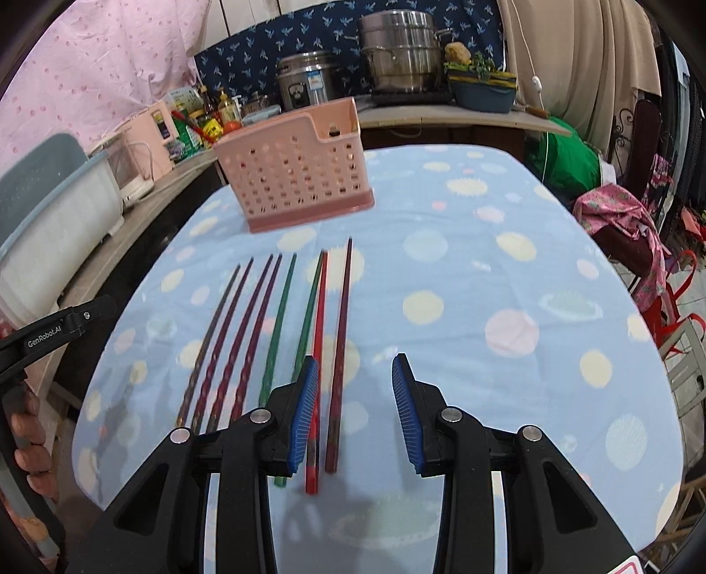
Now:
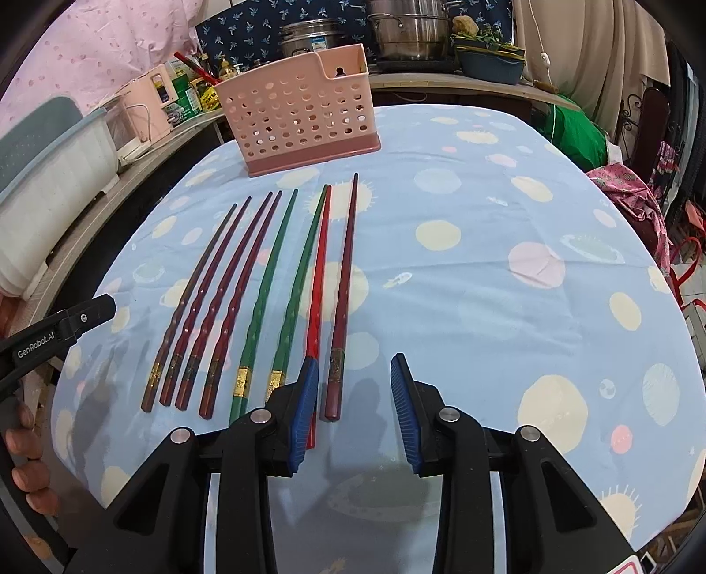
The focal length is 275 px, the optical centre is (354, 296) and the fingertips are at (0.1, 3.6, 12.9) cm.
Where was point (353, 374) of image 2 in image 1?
[348, 437]
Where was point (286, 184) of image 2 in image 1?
[285, 246]
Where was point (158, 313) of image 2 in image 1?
[175, 372]
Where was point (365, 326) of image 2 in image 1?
[357, 396]
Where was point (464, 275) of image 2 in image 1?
[445, 348]
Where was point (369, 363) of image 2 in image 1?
[361, 428]
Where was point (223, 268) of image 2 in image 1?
[233, 334]
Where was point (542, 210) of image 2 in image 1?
[523, 271]
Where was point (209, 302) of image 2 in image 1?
[222, 368]
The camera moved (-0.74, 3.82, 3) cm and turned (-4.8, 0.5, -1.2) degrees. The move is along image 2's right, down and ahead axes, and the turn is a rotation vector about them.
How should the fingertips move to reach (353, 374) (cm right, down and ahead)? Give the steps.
Match in image 1: (348, 437)
Lens distortion: too large to triangulate
Depth ≈ 14.5 cm
Right of the camera = (x − centre x) × depth / focal length = (353 − 354) × 14.5 / 275 = -0.1 cm
Down from the camera = (y − centre y) × depth / focal length = (374 − 296) × 14.5 / 275 = 4.1 cm
From the fingertips = (right, down, depth) − fingertips = (-0.1, 4.1, 14.5) − (0.1, 3.6, 12.9) = (-0.2, 0.5, 1.6) cm
Between the fingers? maybe
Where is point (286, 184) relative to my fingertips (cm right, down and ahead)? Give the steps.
Match in image 1: (285, 246)
Lens distortion: too large to triangulate
Depth ≈ 29.0 cm
Right of the camera ≈ -7.9 cm
Down from the camera ≈ -12.9 cm
From the fingertips = (right, down, depth) − fingertips = (-7.9, -12.9, 29.0) − (0.1, 3.6, 12.9) = (-8.0, -16.5, 16.1) cm
Between the fingers? no
